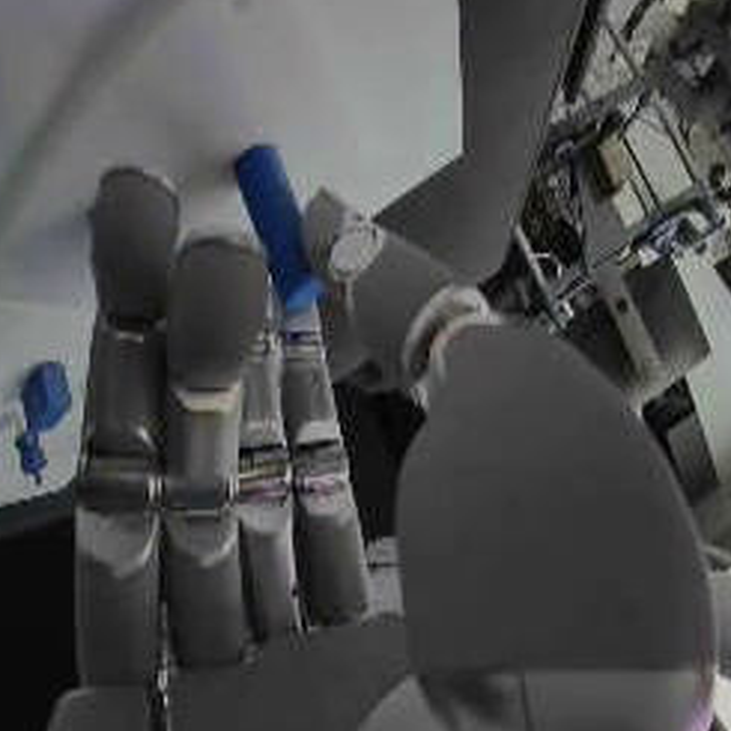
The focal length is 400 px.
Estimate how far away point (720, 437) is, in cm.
259.5
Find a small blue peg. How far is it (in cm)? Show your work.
Position in the image: (275, 228)
Edge pixels: (251, 146), (304, 305)
Span in pixels = √((304 - 251)² + (305 - 146)²) = 168 px
Real span ≈ 4.5 cm
Depth = focal length × real span / span in pixels = 400 × 4.5 / 168 = 10.7 cm
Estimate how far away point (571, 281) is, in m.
1.16
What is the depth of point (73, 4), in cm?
5.3
